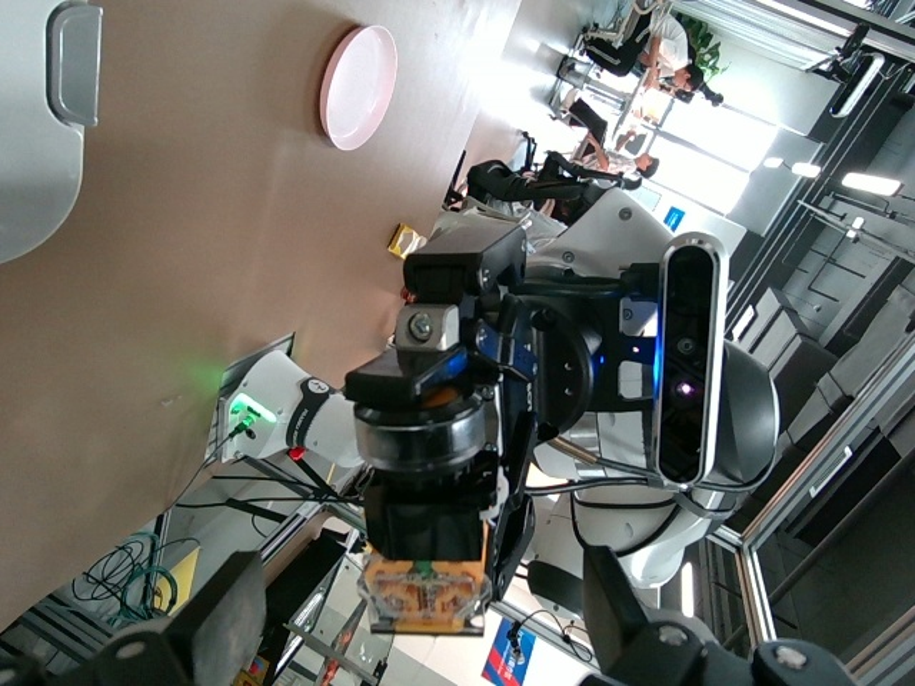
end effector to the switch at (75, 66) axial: 15.9 centimeters.
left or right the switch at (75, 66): Left.
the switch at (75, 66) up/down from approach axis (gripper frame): Up 20.6 centimeters.
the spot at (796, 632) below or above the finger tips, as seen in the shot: Below.
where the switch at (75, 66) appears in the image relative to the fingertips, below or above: Above.
